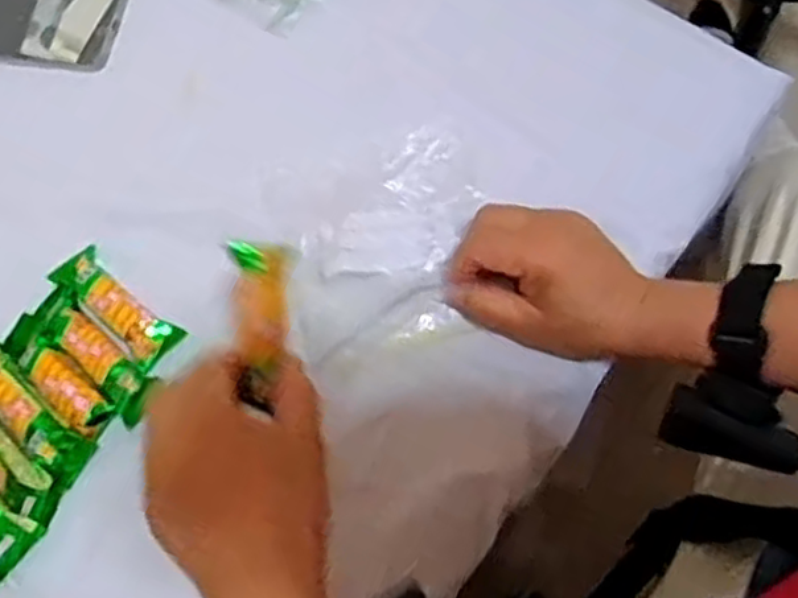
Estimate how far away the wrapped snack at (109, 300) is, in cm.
51.8
